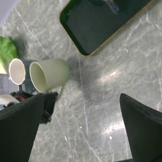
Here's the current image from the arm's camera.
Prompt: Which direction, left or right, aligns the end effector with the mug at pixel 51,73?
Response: Left.

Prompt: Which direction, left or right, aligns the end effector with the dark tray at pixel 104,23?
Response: Right.

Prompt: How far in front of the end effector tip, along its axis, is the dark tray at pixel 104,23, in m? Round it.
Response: 0.29 m.

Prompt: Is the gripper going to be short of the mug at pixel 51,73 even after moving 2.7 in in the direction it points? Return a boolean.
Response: True

